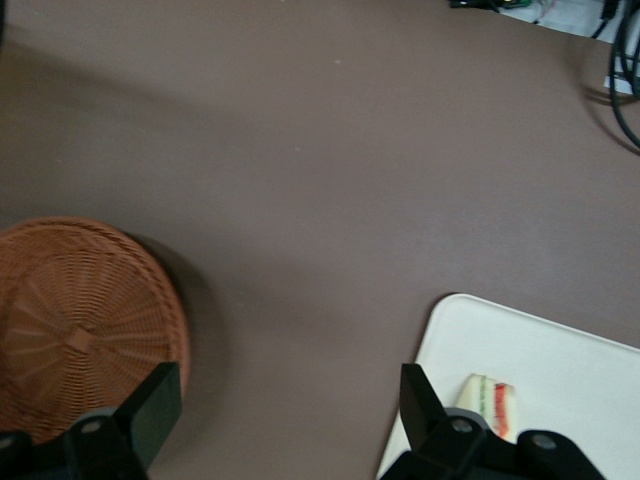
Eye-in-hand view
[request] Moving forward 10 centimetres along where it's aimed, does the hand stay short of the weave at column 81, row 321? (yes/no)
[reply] Yes.
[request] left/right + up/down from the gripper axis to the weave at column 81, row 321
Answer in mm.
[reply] 275 millimetres to the left and 88 millimetres down.
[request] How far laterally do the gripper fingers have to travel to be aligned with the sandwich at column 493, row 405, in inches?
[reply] 8.0 inches to the right.
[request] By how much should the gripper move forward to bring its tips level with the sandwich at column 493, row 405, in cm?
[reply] Roughly 23.7 centimetres.
